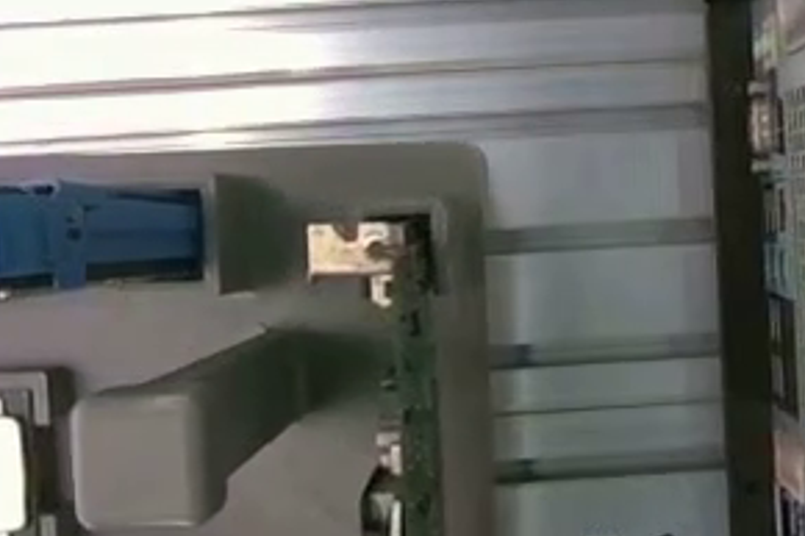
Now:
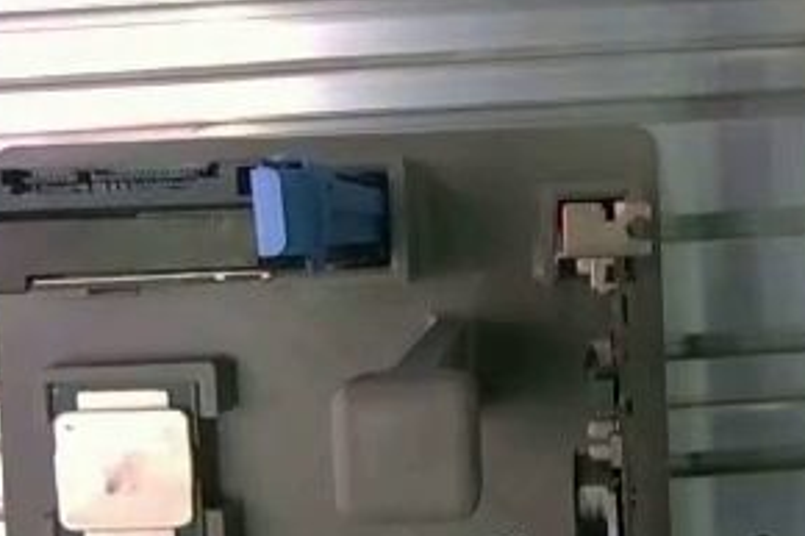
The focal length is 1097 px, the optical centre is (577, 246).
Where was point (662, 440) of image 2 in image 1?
[483, 448]
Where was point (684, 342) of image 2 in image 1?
[512, 353]
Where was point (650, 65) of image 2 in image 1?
[477, 82]
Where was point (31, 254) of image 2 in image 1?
out of view
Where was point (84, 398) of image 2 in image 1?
out of view
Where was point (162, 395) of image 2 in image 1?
out of view
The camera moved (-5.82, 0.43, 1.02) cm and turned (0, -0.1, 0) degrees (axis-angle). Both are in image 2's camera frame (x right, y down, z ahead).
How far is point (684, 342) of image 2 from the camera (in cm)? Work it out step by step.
In image 1: (512, 353)
Lens distortion: small
With the camera's turn undone = (512, 353) rotated by (0, 0.1, 0) degrees = (514, 353)
Disparity in x = 514 - 684 = -170 px
Pixels from centre = 514 - 577 = -63 px
Depth = (focal length * move right - pixels from centre * move ahead) / disparity = (1097 * (-5.82) - (-63) * 1.02) / (-170) = (-6384.54 - (-64.26)) / (-170) = -6320.28 / (-170) = 37.2 cm
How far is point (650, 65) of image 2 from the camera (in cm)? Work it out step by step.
In image 1: (477, 82)
Lens distortion: small
With the camera's turn undone = (477, 82) rotated by (0, 0.1, 0) degrees = (479, 82)
Disparity in x = 479 - 650 = -171 px
Pixels from centre = 479 - 577 = -98 px
Depth = (focal length * move right - pixels from centre * move ahead) / disparity = (1097 * (-5.82) - (-98) * 1.02) / (-171) = (-6384.54 - (-99.96)) / (-171) = -6284.58 / (-171) = 36.8 cm
